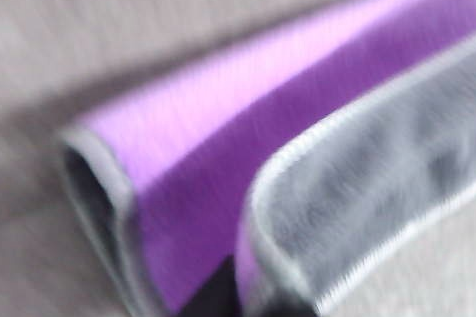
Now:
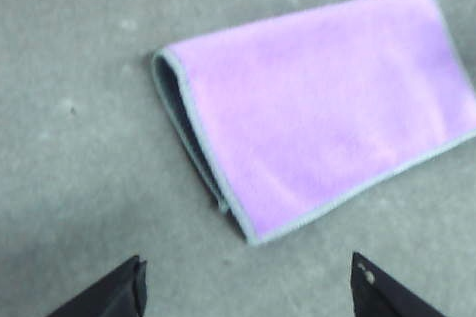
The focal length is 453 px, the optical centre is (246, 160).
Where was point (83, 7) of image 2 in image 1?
out of view
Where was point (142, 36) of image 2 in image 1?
[31, 61]
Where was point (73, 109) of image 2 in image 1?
out of view
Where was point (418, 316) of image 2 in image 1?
on the gripper
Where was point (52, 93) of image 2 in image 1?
out of view
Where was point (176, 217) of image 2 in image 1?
out of view
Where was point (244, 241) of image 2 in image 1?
out of view
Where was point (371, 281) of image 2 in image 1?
on the gripper
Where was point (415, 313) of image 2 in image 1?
on the gripper
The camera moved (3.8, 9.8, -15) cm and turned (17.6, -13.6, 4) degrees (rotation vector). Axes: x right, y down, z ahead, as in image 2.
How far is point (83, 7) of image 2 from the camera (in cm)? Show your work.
Match in image 1: out of view, so can't triangulate
Depth by eye ~ 28.6 cm
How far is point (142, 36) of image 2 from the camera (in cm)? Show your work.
Match in image 1: (31, 61)
Lens distortion: small
Corrected for the turn = (31, 61) rotated by (-17.6, 13.6, -4) degrees = (153, 215)
Disparity in y = 215 - 36 = 179 px
Pixels from centre = 215 - 160 = 55 px
Depth = (focal length * move down - pixels from centre * move ahead) / disparity = (453 * 9.8 - 55 * (-15)) / 179 = (4439.4 - (-825)) / 179 = 5264.4 / 179 = 29.4 cm
